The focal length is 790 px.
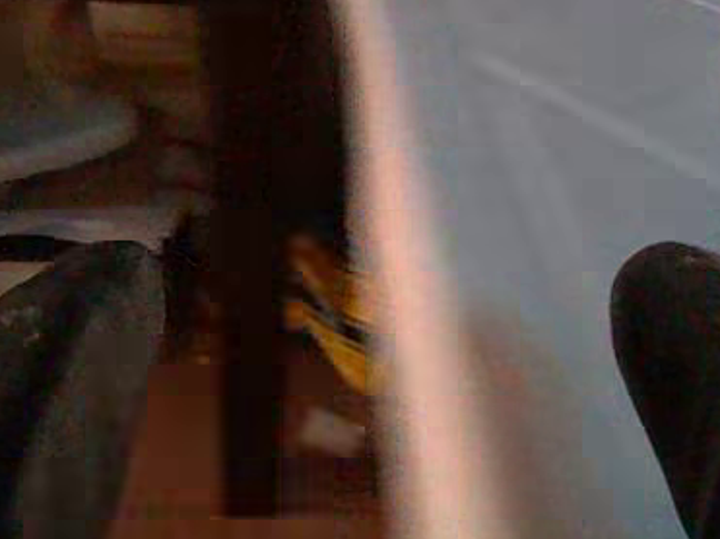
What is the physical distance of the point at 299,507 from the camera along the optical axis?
841mm

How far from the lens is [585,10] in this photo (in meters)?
0.248

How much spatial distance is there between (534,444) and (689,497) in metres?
0.048

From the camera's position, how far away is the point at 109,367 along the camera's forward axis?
82 mm

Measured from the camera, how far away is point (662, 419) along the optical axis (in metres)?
0.089

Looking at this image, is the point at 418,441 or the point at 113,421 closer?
the point at 113,421

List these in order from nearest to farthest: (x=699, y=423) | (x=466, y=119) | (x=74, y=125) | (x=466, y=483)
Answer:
(x=699, y=423), (x=466, y=483), (x=466, y=119), (x=74, y=125)

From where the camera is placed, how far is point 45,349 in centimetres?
7.0

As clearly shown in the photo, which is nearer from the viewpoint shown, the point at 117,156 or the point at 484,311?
the point at 484,311

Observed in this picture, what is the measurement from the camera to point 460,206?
0.171 metres

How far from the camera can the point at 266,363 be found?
2.057 feet

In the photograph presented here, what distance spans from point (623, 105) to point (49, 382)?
17.8 centimetres

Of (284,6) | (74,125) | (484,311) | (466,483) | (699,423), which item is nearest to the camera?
(699,423)

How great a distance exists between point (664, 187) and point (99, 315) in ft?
0.474

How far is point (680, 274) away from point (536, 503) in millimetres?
48

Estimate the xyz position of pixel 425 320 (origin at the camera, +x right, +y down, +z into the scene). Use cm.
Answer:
(1.3, 1.0, 15.3)

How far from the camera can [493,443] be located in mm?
130

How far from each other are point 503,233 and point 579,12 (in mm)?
115

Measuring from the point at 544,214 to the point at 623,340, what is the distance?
0.247 ft

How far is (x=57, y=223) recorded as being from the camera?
0.800 m

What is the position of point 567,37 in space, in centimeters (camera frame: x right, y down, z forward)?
(6.2, -6.9, 23.3)

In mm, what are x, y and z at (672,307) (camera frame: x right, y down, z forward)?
(35, 4, 88)

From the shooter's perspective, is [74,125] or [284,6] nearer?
[284,6]
